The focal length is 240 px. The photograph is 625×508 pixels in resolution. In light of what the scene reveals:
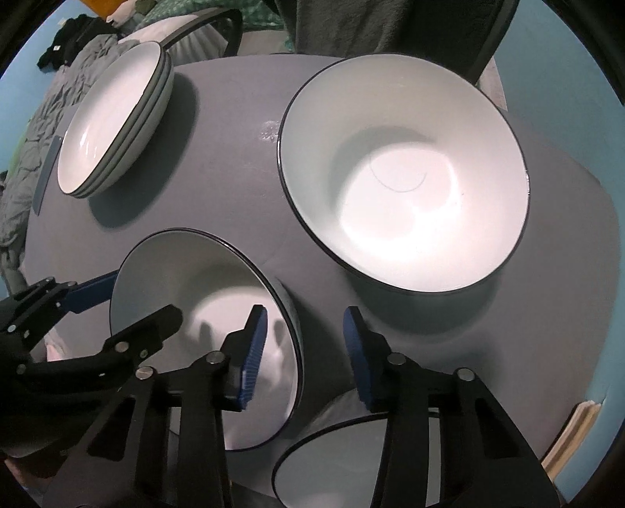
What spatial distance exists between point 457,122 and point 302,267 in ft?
0.407

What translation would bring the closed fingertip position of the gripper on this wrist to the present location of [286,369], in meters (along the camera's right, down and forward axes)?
(-0.011, 0.036, 0.009)

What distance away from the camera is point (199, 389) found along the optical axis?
6.0cm

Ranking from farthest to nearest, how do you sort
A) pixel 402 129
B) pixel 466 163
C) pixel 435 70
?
pixel 402 129 > pixel 466 163 > pixel 435 70

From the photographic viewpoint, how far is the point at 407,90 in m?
0.098

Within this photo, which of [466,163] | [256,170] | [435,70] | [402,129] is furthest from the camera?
[256,170]

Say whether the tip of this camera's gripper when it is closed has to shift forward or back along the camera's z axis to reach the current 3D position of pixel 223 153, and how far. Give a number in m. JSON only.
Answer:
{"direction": "forward", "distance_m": 0.032}

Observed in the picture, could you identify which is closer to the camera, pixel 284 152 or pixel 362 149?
pixel 284 152

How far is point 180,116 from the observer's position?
0.173 metres

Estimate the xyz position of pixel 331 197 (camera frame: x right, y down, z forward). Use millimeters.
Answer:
(16, -30, 127)

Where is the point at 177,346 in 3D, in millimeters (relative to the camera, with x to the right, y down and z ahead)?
(-88, 65, 145)

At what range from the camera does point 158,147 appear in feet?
0.572

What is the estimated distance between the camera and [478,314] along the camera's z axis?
0.124 meters

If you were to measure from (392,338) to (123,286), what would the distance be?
0.162 metres

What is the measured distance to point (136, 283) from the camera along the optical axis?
114 mm

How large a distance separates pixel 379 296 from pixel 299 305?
49 mm

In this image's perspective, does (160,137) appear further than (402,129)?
Yes

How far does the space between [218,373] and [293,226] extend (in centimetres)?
10.0

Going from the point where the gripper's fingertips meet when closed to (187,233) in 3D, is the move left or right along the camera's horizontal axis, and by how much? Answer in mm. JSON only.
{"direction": "left", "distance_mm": 56}

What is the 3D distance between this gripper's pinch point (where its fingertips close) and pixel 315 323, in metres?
0.017

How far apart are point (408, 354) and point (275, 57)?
0.832ft

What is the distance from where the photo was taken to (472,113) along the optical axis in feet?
0.270

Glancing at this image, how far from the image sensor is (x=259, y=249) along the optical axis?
15.2 centimetres

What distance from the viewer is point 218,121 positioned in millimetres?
164

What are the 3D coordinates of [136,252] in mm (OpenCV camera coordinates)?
(-87, 0, 106)

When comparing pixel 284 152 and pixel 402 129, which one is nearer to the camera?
pixel 284 152

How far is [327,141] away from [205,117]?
11.8cm
